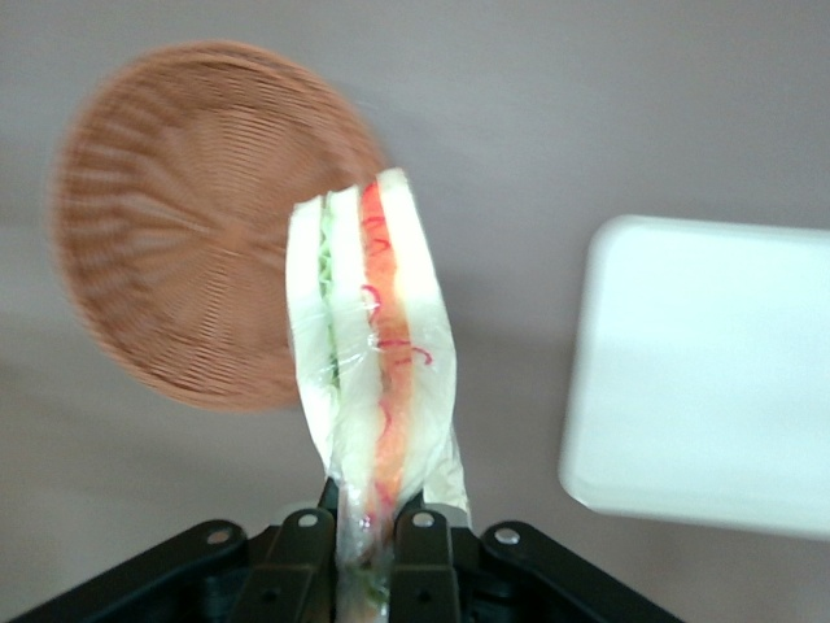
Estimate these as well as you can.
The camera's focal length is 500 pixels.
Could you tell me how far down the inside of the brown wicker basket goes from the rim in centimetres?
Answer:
5 cm
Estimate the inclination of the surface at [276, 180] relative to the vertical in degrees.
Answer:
88°
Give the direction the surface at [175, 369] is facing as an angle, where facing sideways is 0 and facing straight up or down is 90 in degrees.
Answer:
39°
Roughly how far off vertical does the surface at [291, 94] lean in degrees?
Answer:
25°
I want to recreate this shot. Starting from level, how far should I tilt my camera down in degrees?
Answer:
79°
